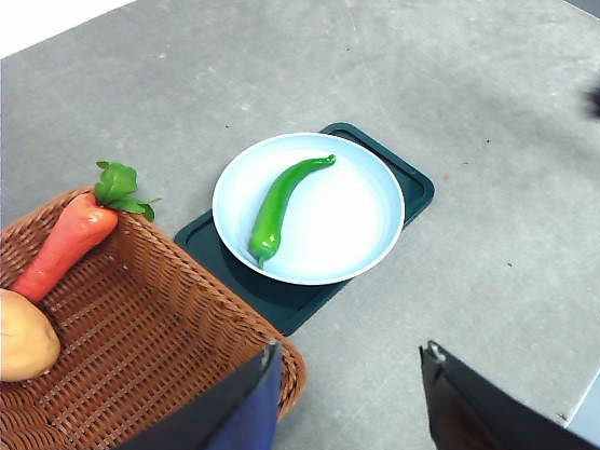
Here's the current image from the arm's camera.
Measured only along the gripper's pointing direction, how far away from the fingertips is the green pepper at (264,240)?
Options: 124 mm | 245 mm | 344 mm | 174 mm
344 mm
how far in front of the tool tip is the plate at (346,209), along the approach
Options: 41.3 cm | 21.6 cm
41.3 cm
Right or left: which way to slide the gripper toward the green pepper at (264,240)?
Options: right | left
left
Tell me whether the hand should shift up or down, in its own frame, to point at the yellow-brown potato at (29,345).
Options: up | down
down
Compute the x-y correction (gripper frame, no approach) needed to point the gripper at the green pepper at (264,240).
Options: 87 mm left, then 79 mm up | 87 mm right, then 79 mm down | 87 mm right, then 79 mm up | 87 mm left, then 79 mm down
87 mm left, then 79 mm down
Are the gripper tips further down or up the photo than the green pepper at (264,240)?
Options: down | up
down
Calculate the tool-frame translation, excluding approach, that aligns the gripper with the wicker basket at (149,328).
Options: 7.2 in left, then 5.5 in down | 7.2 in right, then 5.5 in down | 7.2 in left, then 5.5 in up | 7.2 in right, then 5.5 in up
7.2 in left, then 5.5 in down
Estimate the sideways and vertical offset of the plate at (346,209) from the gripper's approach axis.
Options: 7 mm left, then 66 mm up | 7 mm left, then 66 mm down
7 mm left, then 66 mm down
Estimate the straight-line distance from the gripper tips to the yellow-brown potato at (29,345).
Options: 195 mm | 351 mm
351 mm
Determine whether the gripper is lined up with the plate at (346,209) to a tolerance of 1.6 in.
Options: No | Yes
No
